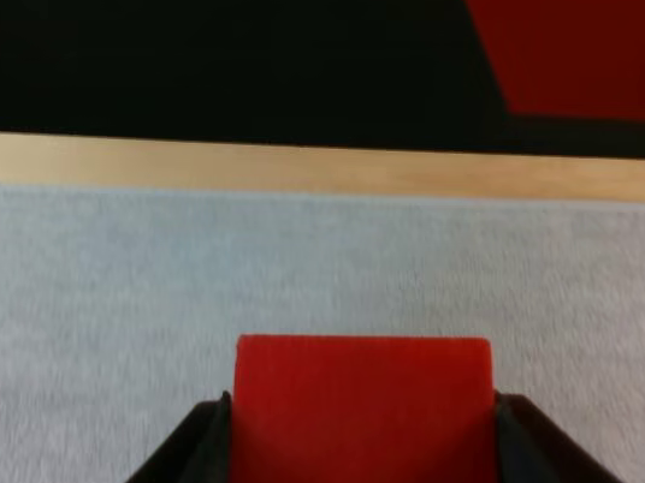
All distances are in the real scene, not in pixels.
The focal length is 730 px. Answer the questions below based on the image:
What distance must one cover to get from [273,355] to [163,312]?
324 millimetres

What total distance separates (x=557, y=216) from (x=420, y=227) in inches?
3.15

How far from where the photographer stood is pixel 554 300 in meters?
0.407

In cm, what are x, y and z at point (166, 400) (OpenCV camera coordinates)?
(-8.4, 8.6, 39.6)

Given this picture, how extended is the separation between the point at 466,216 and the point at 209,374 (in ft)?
0.577

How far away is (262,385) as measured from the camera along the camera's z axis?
108 millimetres

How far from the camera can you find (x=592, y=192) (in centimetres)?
44.2

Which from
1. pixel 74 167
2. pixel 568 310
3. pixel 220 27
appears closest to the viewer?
pixel 568 310

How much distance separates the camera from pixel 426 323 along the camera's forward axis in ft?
1.333

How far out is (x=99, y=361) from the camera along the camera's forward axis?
1.349ft

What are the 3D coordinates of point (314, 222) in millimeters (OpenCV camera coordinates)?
(-5, -11, 446)

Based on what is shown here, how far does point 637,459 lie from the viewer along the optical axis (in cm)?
36.1

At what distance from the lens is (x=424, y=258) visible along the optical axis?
42.7 centimetres

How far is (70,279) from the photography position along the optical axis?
440 mm

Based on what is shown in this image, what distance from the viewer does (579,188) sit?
1.458 feet

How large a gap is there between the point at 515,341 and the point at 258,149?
204 mm

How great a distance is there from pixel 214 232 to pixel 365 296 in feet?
0.336

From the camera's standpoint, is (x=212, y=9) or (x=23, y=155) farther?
(x=212, y=9)

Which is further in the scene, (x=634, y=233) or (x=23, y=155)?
(x=23, y=155)

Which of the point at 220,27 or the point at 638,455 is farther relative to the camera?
the point at 220,27

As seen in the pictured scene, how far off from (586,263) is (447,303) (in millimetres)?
83

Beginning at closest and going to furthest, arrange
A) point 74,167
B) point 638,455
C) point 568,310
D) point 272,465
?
point 272,465 < point 638,455 < point 568,310 < point 74,167

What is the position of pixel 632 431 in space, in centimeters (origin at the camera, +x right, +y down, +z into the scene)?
(15.4, 9.5, 36.8)
